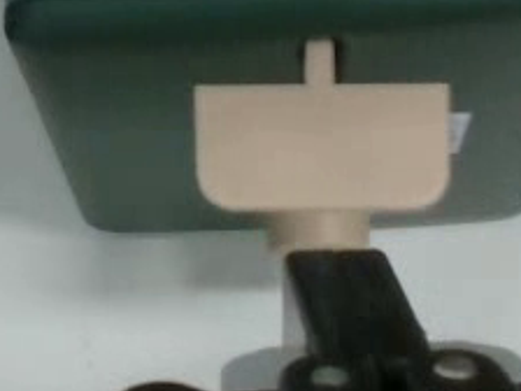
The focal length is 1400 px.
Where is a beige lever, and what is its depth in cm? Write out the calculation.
Position in the image: (319, 143)
Edge pixels: (197, 153), (450, 137)
Span in pixels = √((450 - 197)² + (153 - 137)²) = 254 px
Physical span ≈ 4.6 cm
Distance from the camera = focal length × physical span / span in pixels = 1400 × 4.6 / 254 = 25.4 cm
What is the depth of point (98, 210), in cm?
38.6
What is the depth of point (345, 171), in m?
0.255
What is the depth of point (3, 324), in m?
0.407
